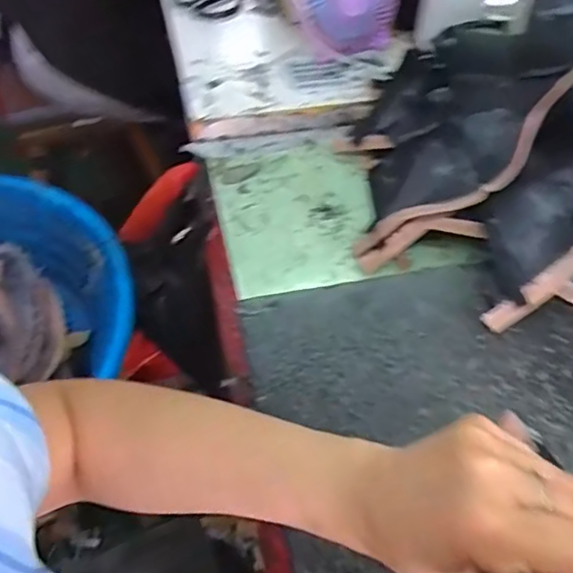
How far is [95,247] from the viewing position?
2.574ft

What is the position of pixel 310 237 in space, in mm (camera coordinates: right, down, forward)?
(25, -52, 590)

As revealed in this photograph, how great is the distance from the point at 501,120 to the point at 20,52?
0.834 metres

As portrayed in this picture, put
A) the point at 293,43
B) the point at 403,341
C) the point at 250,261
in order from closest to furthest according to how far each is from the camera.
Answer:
the point at 403,341, the point at 250,261, the point at 293,43

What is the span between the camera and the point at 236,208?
60.9cm

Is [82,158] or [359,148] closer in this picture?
[359,148]

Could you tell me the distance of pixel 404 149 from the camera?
2.082 feet

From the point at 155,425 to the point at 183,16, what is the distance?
0.642 metres

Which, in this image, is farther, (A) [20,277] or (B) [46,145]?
(B) [46,145]

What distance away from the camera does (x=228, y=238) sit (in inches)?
23.11

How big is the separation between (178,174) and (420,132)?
0.280 m

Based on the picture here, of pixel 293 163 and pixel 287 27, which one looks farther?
pixel 287 27

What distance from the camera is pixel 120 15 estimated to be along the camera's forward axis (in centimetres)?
91.1

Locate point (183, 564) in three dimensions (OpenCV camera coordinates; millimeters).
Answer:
(-97, 262, 566)

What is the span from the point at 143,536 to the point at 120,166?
1051 mm

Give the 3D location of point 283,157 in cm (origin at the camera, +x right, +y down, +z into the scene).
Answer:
(-0.4, -15.3, 66.3)

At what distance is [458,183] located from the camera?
578 mm

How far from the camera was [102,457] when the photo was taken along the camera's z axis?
32.6 cm

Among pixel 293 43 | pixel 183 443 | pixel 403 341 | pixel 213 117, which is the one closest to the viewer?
pixel 183 443

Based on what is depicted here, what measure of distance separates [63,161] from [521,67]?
1.152 meters

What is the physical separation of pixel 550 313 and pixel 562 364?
0.167 feet

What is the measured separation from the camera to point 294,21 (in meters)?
0.751

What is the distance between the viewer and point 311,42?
73.4cm
